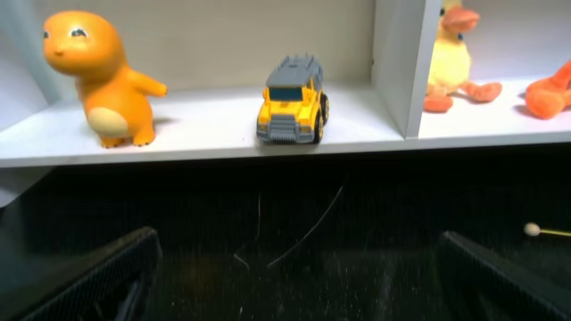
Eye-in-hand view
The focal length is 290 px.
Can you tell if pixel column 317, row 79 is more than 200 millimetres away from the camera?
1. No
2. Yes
2. Yes
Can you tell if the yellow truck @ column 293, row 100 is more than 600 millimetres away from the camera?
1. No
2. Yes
1. No
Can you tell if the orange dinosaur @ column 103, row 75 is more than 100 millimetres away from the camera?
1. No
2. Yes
2. Yes
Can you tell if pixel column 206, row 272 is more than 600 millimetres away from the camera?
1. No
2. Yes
1. No
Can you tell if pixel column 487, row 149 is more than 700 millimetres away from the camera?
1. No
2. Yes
1. No
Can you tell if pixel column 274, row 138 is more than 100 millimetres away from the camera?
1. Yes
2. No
1. Yes
